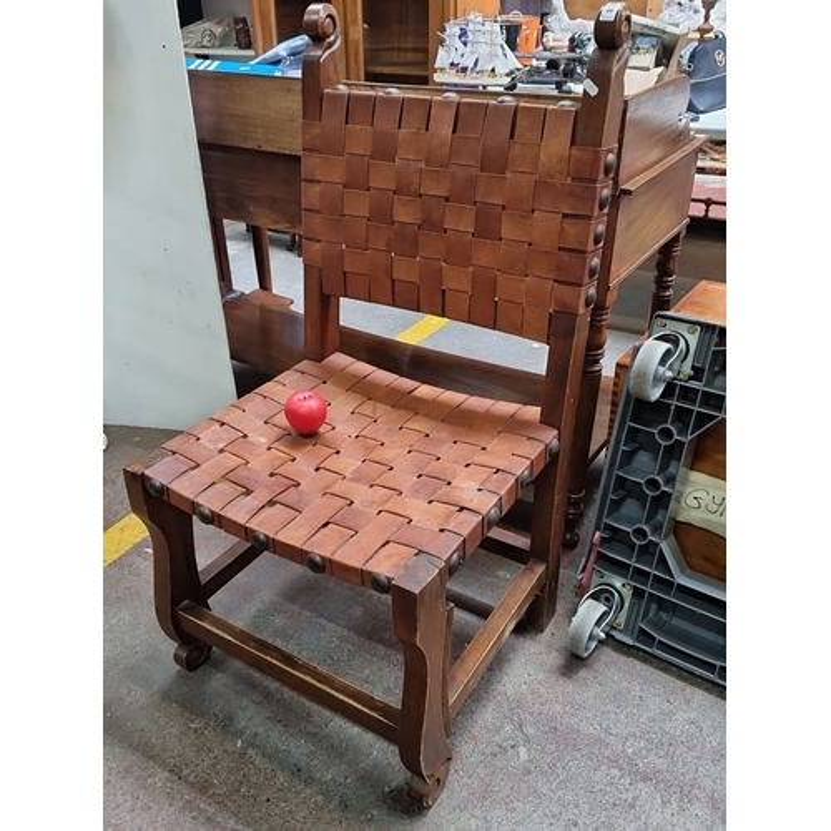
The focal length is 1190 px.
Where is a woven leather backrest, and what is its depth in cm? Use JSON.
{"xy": [452, 205], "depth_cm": 176.6}
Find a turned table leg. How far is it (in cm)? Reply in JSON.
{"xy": [587, 417], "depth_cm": 204.6}
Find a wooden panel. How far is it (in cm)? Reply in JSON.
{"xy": [652, 215], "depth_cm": 200.8}
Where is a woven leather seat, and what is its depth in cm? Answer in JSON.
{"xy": [358, 469], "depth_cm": 173.4}
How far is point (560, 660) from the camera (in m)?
1.953
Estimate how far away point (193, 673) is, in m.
1.944
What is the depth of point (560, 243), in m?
1.702
